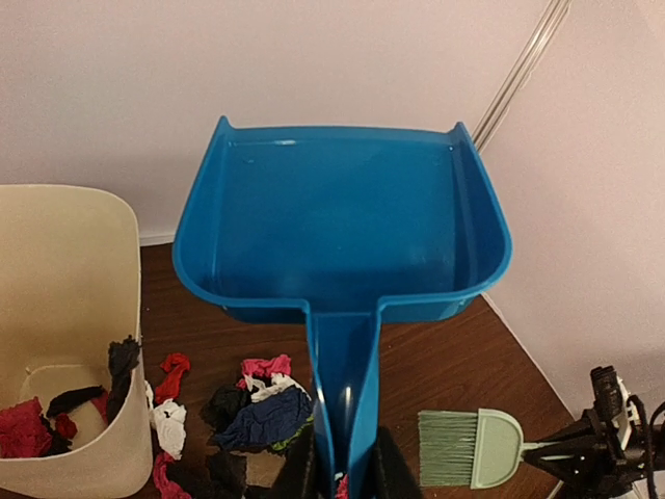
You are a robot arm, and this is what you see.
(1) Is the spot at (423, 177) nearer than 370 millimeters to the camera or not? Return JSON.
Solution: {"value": true}
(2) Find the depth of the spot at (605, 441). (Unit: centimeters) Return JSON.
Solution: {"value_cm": 25.6}
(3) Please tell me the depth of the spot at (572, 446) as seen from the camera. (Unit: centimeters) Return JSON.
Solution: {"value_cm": 27.2}
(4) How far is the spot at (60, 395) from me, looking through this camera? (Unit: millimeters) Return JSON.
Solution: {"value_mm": 307}
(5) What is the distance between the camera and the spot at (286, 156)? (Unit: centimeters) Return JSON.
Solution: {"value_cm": 15.9}
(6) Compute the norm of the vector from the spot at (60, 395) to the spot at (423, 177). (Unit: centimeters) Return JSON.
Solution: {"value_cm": 45.5}
